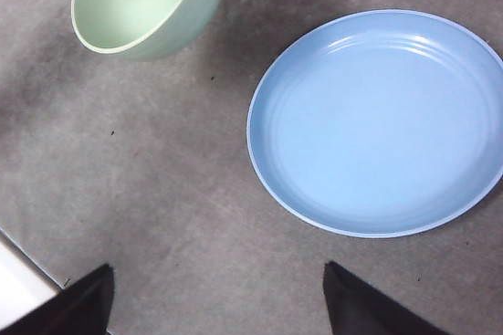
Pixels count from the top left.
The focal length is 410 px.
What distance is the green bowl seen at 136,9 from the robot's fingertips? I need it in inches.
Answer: 12.7 in
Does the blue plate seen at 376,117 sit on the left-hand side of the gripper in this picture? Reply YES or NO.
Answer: NO
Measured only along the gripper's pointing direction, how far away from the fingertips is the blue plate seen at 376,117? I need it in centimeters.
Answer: 24.0 cm
